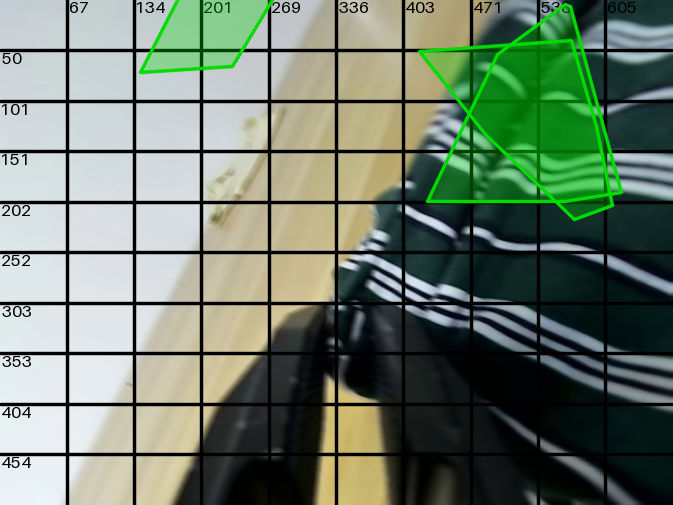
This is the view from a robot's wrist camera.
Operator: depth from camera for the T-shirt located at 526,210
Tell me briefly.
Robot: The camera sees the T-shirt located at 526,210 at a depth of 0.086 m.
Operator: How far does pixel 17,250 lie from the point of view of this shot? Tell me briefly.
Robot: From where the picture was taken, pixel 17,250 is about 0.486 m away.
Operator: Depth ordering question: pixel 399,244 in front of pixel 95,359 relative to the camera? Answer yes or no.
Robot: yes
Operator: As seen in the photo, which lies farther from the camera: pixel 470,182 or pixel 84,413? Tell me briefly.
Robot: As for pixel 470,182 and pixel 84,413, the farther away is pixel 84,413.
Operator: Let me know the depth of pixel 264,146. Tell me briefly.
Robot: Looking through the camera, pixel 264,146 is about 0.496 m away.
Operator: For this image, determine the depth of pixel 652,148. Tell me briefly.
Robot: Pixel 652,148 sits 0.074 m from the camera.
